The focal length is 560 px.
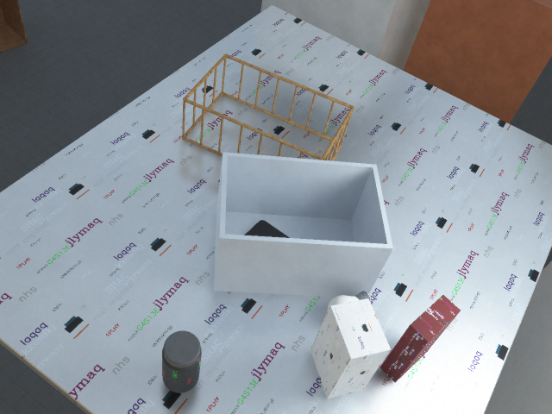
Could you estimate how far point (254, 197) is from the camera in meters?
1.152

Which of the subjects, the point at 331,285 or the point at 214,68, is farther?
the point at 214,68

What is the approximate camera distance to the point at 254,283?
3.440 ft

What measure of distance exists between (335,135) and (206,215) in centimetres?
32.3

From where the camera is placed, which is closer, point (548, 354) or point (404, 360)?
point (404, 360)

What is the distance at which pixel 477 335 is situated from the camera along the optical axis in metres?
1.088

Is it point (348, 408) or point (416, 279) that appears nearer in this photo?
point (348, 408)

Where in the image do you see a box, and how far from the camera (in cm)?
(348,348), 85.0 cm

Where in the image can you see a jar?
(181, 361)

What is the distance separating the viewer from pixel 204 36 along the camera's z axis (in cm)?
273.0

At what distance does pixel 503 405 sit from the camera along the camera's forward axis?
1.332 m

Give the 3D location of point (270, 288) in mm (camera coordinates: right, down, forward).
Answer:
(-11, 154, 1065)

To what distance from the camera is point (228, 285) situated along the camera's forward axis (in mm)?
1050

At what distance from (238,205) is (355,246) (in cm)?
30.5

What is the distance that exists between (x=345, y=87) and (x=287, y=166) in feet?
1.717

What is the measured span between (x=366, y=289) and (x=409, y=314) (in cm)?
10.1

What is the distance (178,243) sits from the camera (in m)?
1.120

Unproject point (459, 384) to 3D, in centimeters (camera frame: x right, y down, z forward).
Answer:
(33.1, 32.0, 101.8)

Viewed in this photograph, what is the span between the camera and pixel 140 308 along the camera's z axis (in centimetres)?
101.9
